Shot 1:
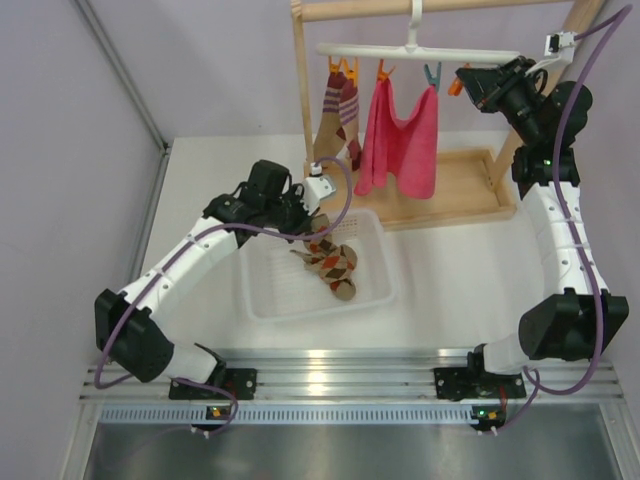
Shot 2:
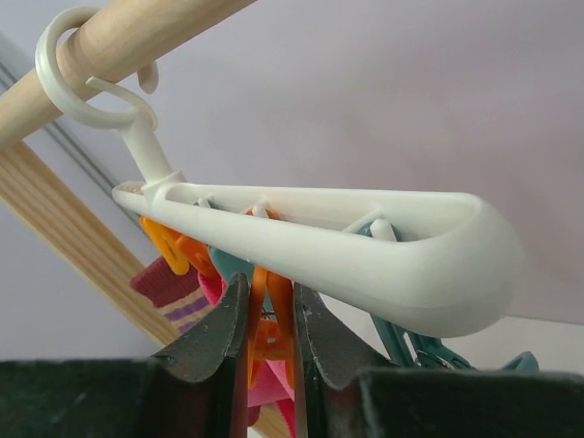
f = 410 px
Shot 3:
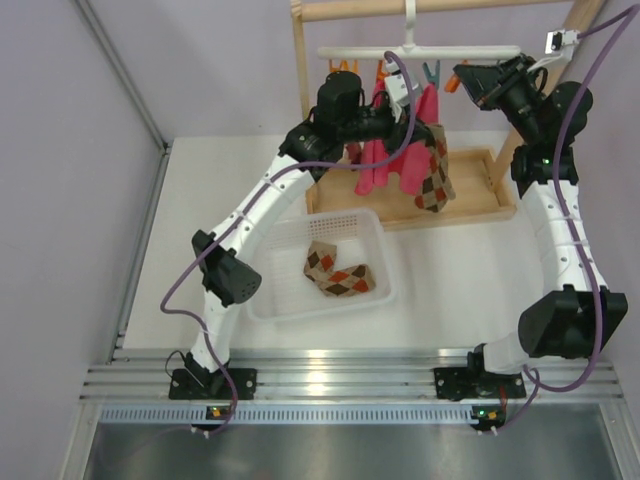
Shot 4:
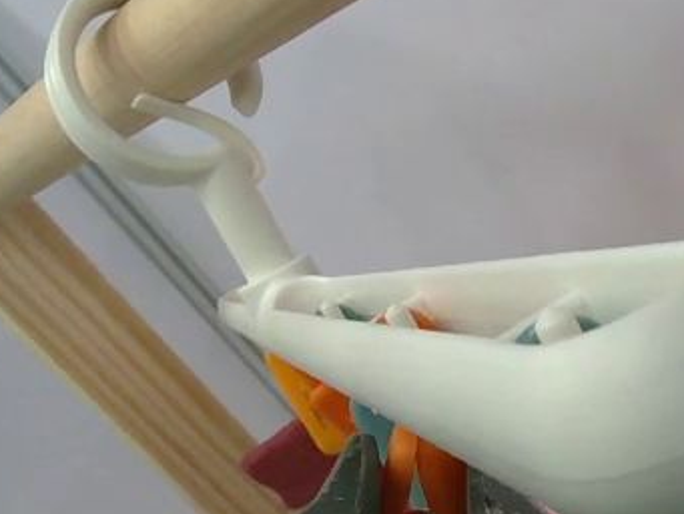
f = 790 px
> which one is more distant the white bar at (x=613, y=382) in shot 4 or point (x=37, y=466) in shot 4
point (x=37, y=466) in shot 4
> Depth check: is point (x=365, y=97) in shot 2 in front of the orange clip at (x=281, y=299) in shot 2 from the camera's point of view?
no
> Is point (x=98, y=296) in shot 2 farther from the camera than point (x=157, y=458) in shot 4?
yes
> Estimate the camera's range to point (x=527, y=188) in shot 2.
approx. 41.6 centimetres
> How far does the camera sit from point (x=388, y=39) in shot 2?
approx. 37.6 centimetres
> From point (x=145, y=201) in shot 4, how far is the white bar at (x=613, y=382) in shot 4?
approx. 90.7 centimetres
